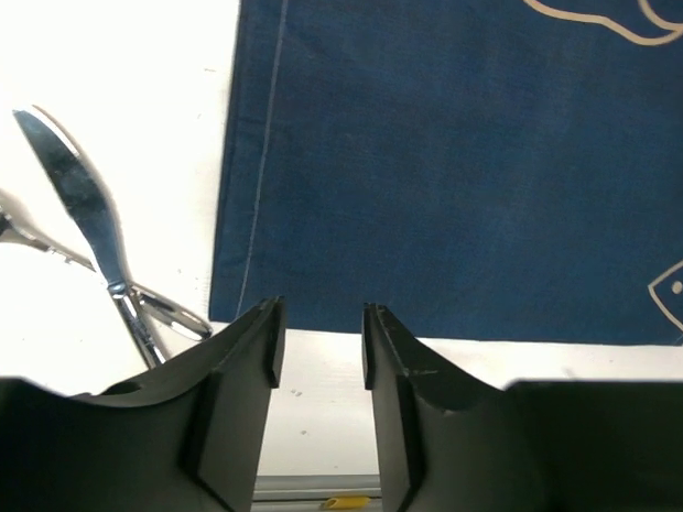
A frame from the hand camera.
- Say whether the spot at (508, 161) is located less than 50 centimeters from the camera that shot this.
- yes
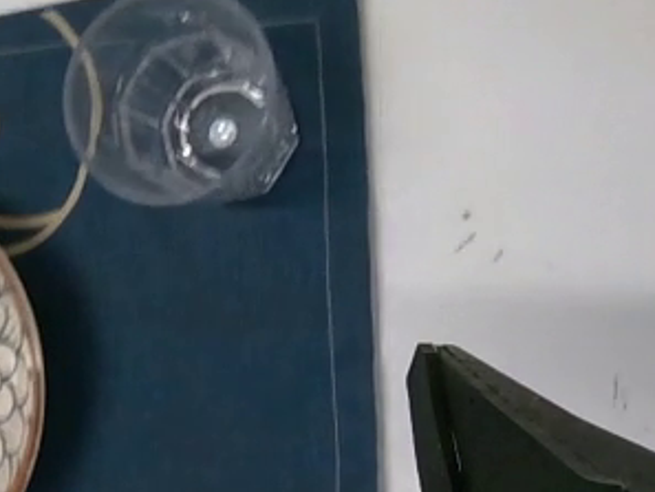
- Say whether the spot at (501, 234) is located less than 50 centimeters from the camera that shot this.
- yes
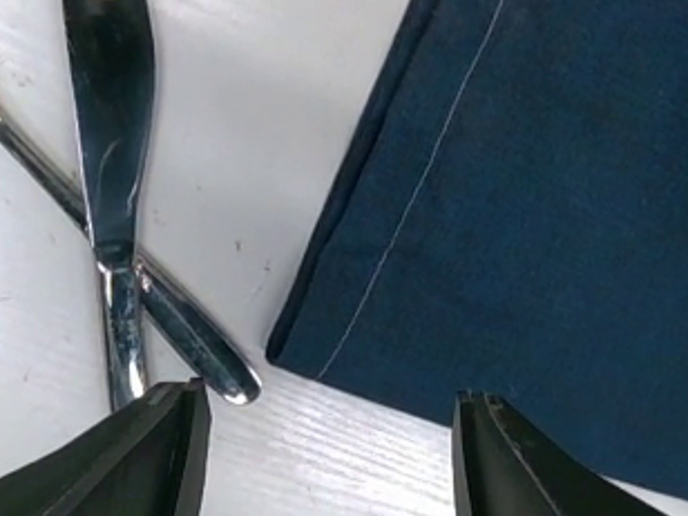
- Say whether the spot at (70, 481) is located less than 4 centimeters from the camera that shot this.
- no
